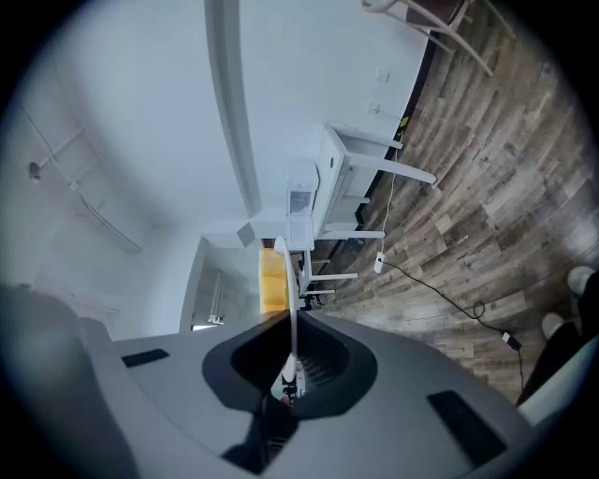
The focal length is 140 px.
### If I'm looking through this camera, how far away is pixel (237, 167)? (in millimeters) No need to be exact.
Pixel (237, 167) lies at roughly 1163 millimeters from the camera.

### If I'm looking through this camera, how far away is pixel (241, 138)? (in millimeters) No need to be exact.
Pixel (241, 138) lies at roughly 1001 millimeters from the camera.

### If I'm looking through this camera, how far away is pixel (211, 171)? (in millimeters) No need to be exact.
Pixel (211, 171) lies at roughly 1074 millimeters from the camera.

